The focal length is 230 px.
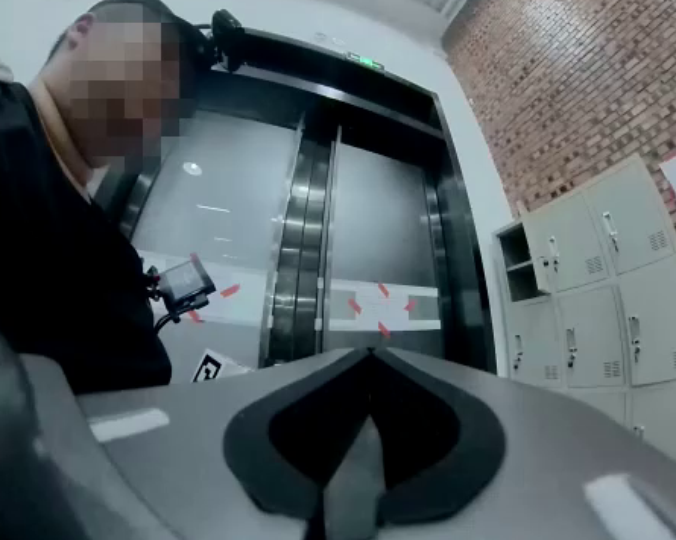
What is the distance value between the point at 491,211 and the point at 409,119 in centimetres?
87.8

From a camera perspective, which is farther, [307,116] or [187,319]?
[307,116]

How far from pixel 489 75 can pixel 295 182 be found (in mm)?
2225

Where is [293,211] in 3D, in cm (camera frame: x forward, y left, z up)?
(113.6, 22.6, 29.0)

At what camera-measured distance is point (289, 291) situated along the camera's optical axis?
1032 millimetres

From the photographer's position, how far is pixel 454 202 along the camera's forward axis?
1276mm

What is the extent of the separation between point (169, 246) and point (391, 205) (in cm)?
119.6

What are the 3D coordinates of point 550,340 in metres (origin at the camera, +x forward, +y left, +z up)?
(0.784, -0.960, -0.368)

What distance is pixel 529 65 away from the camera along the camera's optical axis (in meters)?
1.02

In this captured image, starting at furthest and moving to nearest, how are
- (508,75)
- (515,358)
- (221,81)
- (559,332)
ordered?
1. (508,75)
2. (221,81)
3. (515,358)
4. (559,332)

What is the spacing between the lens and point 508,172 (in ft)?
4.61

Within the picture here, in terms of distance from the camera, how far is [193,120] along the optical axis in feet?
3.67

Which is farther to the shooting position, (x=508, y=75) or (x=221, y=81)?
(x=508, y=75)

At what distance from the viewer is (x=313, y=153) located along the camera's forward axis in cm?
126.0

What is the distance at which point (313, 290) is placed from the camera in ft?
3.48

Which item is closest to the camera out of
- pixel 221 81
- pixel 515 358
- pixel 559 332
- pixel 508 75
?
pixel 559 332

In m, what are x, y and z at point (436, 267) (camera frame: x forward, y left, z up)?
(1.299, -0.591, 0.005)

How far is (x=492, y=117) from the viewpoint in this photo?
1.50 metres

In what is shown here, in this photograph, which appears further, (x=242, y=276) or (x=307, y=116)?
(x=307, y=116)

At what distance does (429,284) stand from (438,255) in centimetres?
20.7

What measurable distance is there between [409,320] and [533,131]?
1.67m

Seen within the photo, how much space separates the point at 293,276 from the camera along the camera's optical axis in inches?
41.54

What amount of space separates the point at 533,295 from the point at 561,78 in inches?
63.07
